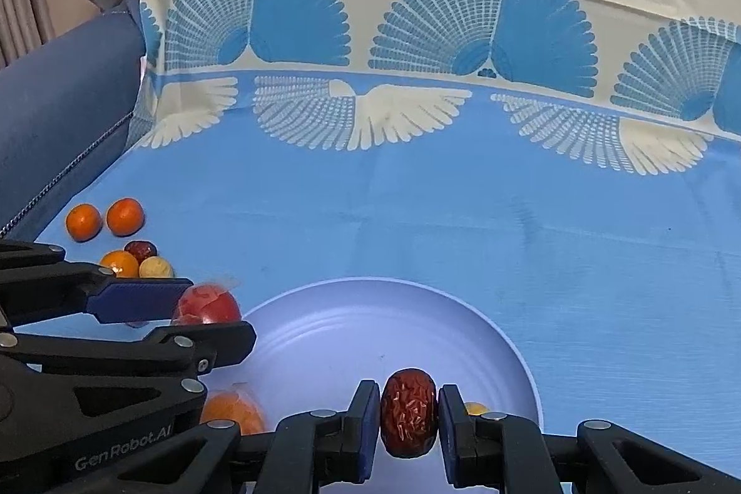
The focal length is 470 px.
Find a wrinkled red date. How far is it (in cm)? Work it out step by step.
Position in the image: (408, 408)
Opposite edges: (406, 369), (410, 457)
Apparent span = sqrt((410 - 406)^2 + (457 - 369)^2) = 88 px
Physical span: about 2.7 cm
Distance = focal length * physical span / apparent span = 470 * 2.7 / 88 = 14.4 cm
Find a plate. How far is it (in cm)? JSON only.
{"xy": [332, 335], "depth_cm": 30.2}
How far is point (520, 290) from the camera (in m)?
0.331
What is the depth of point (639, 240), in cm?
36.4
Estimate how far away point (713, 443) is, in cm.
23.2
